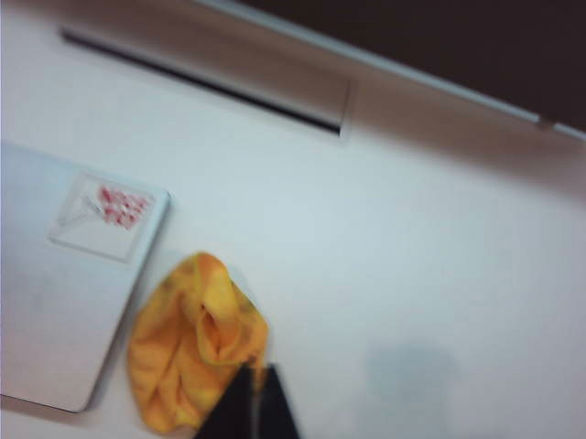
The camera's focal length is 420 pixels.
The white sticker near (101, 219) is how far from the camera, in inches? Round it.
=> About 17 inches
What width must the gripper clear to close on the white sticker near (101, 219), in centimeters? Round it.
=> About 8 centimeters
